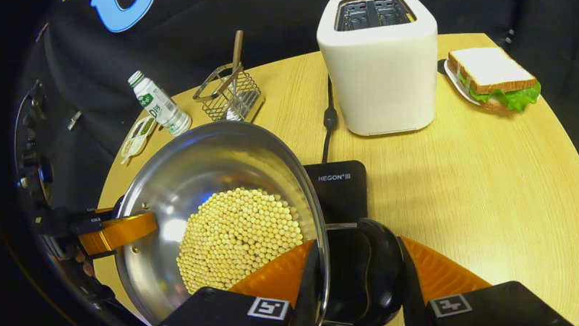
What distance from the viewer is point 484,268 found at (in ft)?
0.487

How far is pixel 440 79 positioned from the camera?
0.956 ft

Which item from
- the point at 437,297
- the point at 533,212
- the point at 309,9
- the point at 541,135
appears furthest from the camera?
the point at 309,9

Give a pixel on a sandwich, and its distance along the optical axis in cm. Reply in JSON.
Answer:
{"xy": [494, 79], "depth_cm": 18.8}

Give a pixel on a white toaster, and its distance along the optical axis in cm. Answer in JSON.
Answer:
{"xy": [378, 63], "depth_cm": 18.7}

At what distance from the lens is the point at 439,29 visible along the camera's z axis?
0.465m

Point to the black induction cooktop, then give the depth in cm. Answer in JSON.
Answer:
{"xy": [339, 189], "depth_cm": 22.6}

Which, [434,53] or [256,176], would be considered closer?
[434,53]

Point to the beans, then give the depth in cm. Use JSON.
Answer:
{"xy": [238, 236], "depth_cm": 22.5}

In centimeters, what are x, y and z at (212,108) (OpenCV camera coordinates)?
(-15.1, -11.1, 41.7)

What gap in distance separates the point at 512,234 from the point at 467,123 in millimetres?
179

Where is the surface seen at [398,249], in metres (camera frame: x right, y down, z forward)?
(0.056, 0.056, 0.110)

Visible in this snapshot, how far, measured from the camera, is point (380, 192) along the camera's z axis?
25.2 centimetres

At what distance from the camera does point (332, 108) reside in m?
0.345

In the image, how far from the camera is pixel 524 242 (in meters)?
0.134

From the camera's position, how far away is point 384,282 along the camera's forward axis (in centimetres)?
9.6

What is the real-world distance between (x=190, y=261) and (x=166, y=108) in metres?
0.396

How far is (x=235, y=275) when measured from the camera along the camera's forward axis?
0.651ft

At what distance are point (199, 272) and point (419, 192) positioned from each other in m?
0.268

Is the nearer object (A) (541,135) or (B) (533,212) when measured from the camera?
(B) (533,212)

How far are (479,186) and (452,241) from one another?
0.079 metres
